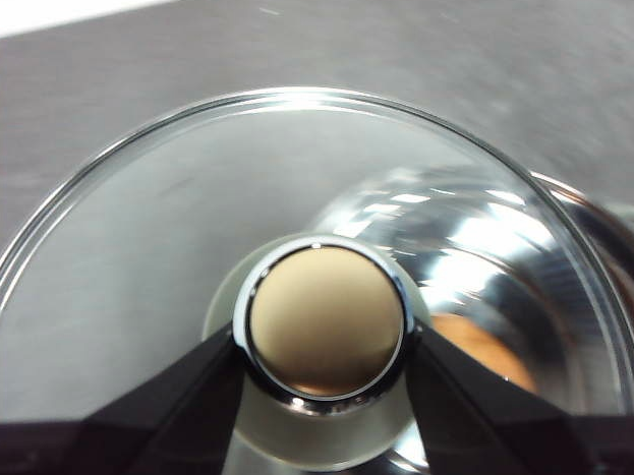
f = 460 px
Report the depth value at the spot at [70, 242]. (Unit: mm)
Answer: 422mm
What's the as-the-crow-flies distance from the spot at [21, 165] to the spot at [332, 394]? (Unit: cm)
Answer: 46.9cm
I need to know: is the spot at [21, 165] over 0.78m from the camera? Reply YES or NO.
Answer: NO
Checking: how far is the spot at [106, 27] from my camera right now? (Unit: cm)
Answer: 54.4cm
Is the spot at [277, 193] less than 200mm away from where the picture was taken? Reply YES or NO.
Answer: NO
